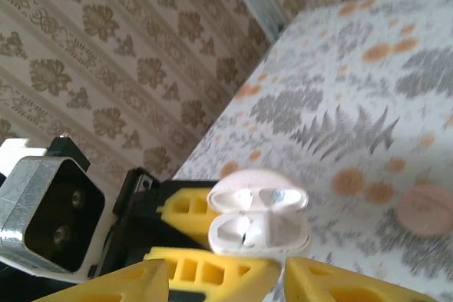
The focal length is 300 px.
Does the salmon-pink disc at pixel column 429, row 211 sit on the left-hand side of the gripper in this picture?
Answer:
no
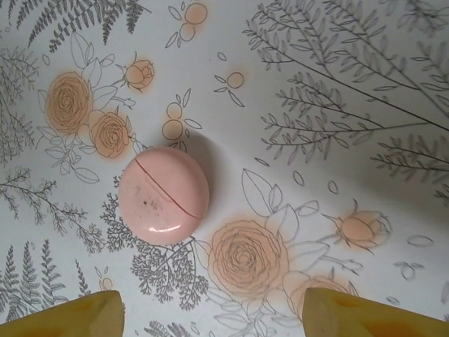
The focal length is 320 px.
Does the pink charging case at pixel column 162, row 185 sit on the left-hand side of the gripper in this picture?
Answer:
yes
